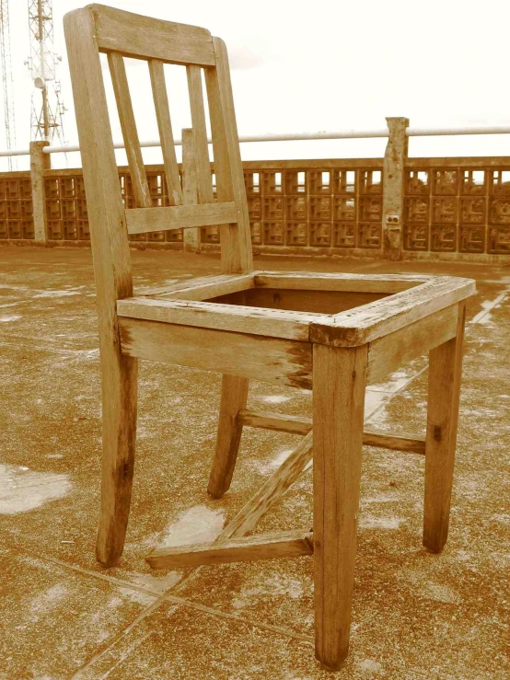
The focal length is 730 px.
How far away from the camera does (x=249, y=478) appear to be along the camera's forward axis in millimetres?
1875

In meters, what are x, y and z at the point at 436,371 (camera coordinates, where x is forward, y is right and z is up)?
(1.43, 0.35, -0.06)

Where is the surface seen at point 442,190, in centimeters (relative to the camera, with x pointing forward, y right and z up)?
(621, 159, 127)

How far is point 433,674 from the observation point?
1.11 meters

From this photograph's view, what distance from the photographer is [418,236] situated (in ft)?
21.1

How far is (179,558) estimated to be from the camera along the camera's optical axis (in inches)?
50.6

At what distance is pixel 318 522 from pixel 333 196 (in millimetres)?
5795

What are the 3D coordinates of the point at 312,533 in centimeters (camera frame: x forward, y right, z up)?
(117, 9, -31)

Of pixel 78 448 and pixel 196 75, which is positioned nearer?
pixel 196 75

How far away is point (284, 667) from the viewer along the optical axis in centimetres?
112

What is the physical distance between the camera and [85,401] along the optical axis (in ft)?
8.38

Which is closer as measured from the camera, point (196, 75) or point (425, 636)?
point (425, 636)

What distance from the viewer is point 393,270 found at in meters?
5.77

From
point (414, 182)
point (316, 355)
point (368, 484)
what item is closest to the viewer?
point (316, 355)

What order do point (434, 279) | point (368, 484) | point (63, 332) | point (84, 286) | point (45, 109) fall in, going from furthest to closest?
point (45, 109), point (84, 286), point (63, 332), point (368, 484), point (434, 279)

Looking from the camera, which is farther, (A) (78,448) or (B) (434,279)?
(A) (78,448)

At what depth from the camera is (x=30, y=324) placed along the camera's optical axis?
398 cm

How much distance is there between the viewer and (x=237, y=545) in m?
1.24

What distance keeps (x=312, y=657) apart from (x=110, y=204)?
0.81 m

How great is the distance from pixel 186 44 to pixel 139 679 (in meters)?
1.13

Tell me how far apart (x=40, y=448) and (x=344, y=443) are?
1.30m

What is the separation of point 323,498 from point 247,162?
6273 millimetres

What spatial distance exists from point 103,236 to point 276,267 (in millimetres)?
4794
